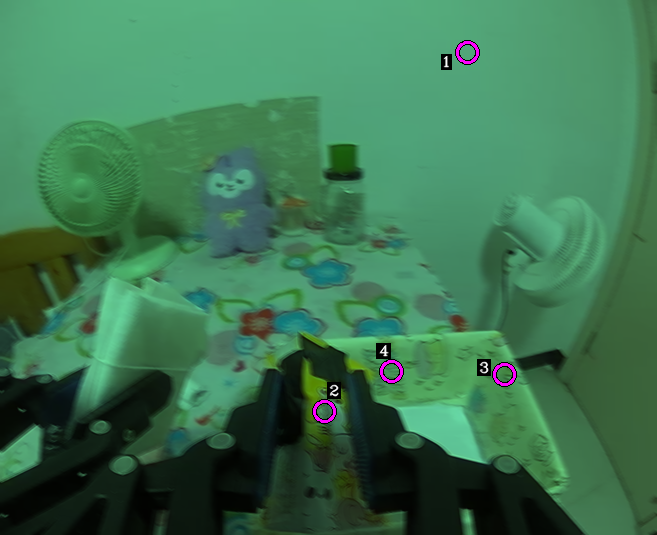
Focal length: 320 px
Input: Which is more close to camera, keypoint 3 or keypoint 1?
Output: keypoint 3
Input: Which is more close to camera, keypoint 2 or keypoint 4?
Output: keypoint 2
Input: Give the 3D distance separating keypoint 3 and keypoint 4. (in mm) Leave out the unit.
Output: 98
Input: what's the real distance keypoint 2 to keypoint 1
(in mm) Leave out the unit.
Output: 782
